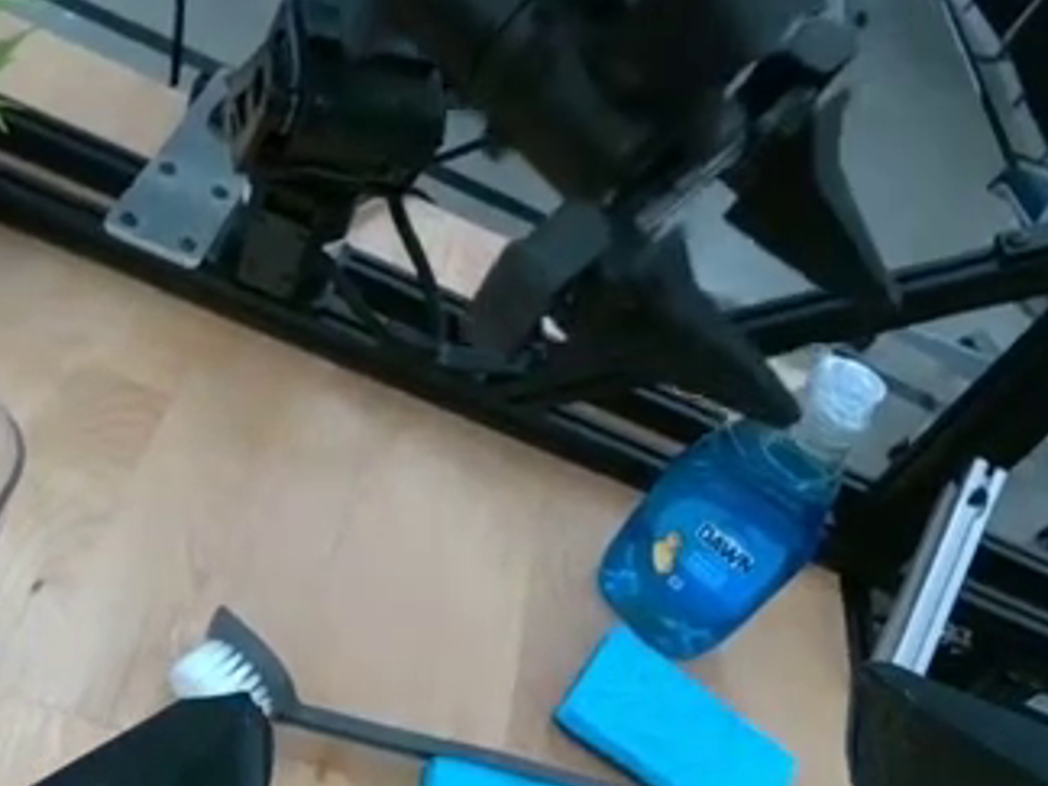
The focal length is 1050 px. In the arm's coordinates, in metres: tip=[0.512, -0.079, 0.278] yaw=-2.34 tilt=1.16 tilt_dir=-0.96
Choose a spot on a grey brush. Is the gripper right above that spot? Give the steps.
Grey brush: pixel (350, 716)
Going straight down, the gripper lands: below the image
Offset right in the image ≈ 0.053 m
Offset up in the image ≈ 0.164 m
Image right, in the arm's axes = (cos(yaw), sin(yaw)) = (cos(-2.34), sin(-2.34)) = (-0.696, -0.718)
Image up, in the arm's axes = (-sin(yaw), cos(yaw)) = (0.718, -0.696)
Move = offset right × image right + offset up × image up = 0.053 × (-0.696, -0.718) + 0.164 × (0.718, -0.696) = (0.081, -0.152) m
Goal = tip + move = (0.512, -0.079) + (0.081, -0.152) = (0.593, -0.231) m
Length of the move = √(0.081² + (-0.152)²) = 0.172 m
Lined up (within 0.02 m)? 0.172 ≥ 0.02, so no
